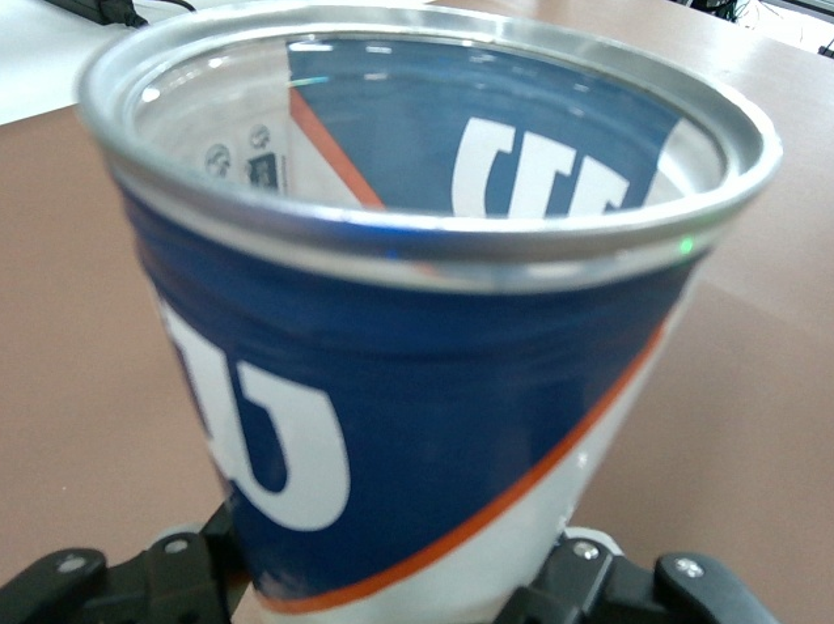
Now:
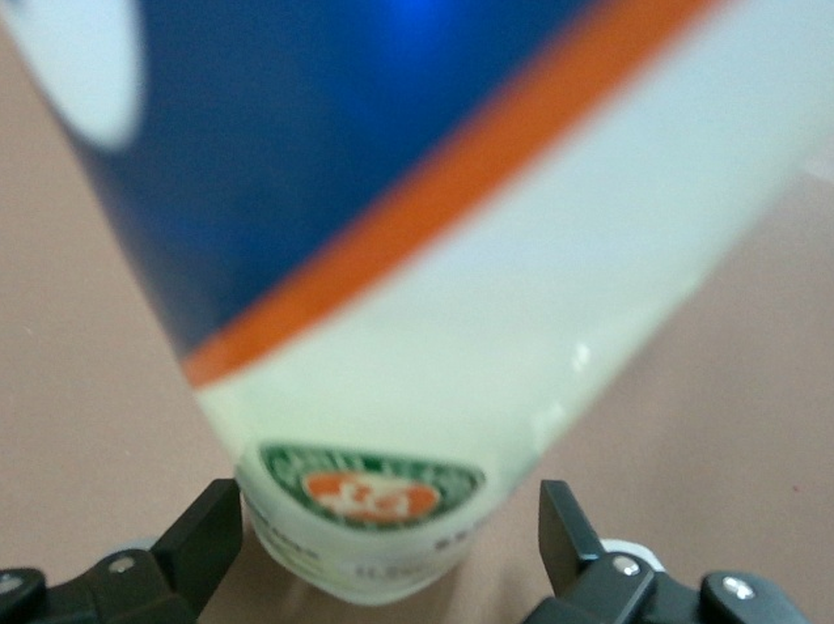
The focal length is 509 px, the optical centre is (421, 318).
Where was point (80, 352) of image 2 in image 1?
[107, 509]
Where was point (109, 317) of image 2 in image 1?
[134, 471]
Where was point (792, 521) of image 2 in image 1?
out of view
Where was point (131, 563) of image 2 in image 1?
on the gripper
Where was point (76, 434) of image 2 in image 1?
hidden
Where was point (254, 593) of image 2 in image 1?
out of view
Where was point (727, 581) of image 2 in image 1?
on the gripper
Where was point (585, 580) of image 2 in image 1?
on the gripper
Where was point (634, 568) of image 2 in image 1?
on the gripper
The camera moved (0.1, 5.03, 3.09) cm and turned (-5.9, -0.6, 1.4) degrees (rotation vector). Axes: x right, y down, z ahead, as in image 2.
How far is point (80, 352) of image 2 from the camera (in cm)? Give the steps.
Same point in image 1: (107, 509)
Lens distortion: small
Without the rotation = (107, 509) rotated by (5.9, 0.6, -1.4) degrees = (128, 457)
Disparity in y = 457 − 352 = 105 px
Pixels from centre = 457 − 318 = 139 px
Depth = (focal length × move down − pixels from centre × move ahead) ÷ disparity = (509 × 5.03 − 139 × 3.09) ÷ 105 = (2560.27 − 429.51) ÷ 105 = 2130.76 ÷ 105 = 20.3 cm
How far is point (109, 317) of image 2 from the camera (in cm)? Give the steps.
Same point in image 1: (134, 471)
Lens distortion: small
Without the rotation = (134, 471) rotated by (5.9, 0.6, -1.4) degrees = (151, 421)
Disparity in y = 421 − 317 = 104 px
Pixels from centre = 421 − 318 = 103 px
Depth = (focal length × move down − pixels from centre × move ahead) ÷ disparity = (509 × 5.03 − 103 × 3.09) ÷ 104 = (2560.27 − 318.27) ÷ 104 = 2242 ÷ 104 = 21.6 cm
